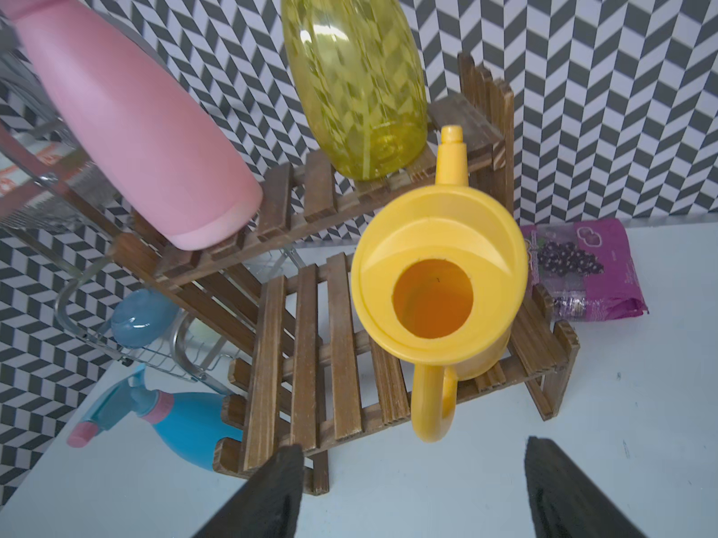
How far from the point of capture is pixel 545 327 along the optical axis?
237mm

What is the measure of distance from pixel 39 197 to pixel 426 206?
0.395 m

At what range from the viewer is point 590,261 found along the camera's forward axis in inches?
14.51

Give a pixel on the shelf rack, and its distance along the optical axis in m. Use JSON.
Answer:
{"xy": [302, 353], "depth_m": 0.308}

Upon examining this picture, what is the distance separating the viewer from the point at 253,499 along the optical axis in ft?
0.217

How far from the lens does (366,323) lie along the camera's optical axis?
0.152 meters

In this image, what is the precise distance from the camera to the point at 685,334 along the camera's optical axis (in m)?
0.324

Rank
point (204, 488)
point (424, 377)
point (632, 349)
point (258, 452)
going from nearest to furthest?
1. point (424, 377)
2. point (258, 452)
3. point (632, 349)
4. point (204, 488)

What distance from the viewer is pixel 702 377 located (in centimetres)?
29.4

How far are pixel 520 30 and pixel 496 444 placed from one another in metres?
0.435

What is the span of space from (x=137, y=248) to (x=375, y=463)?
31.9cm

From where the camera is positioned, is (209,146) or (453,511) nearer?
(209,146)

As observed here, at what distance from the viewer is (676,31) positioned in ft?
0.935

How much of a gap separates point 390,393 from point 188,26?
1.631ft

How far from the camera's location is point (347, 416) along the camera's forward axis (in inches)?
9.90

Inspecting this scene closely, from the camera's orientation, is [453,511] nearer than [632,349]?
Yes

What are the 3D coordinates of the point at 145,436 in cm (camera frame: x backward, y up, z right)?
(-50.0, -24.7, -33.1)

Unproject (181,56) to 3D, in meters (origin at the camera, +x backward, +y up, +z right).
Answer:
(-0.459, 0.278, -0.245)
